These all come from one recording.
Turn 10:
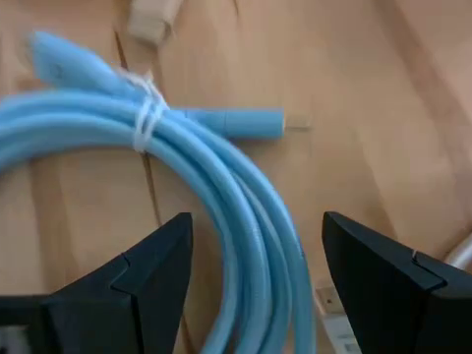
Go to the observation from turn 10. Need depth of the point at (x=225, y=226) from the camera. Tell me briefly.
Approximately 10.7cm.
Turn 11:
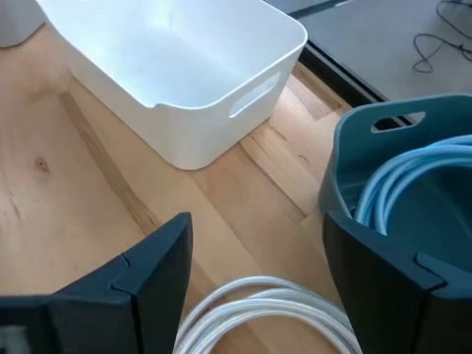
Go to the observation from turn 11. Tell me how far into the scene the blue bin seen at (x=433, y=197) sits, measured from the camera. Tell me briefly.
Roughly 26.8cm.
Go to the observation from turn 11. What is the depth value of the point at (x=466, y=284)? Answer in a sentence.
The camera is 6.3cm from the point at (x=466, y=284).
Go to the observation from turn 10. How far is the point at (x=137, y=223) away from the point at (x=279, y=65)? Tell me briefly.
Straight line: 8.8cm.
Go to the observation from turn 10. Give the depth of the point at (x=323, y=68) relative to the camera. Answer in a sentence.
The point at (x=323, y=68) sits about 13.8cm away.
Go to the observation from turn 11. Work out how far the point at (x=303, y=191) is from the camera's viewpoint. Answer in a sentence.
I'd say 26.5cm.
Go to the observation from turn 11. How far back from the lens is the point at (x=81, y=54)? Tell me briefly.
Looks like 24.3cm.
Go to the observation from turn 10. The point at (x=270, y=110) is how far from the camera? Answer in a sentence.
Its depth is about 12.4cm.
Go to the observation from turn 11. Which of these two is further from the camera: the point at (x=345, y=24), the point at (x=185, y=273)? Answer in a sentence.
The point at (x=345, y=24) lies farther out.
